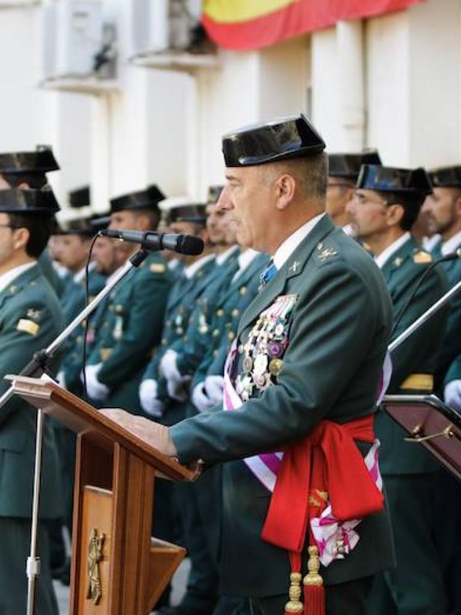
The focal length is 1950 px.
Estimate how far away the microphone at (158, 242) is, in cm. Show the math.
Opposite edges: (101, 233), (204, 246)
True span parallel to the image plane ≈ 30.9 cm
Span in pixels = √((204 - 101)² + (246 - 233)²) = 104 px
Distance from the camera = focal length · true span / span in pixels = 1950 · 30.9 / 104 = 579.4 cm
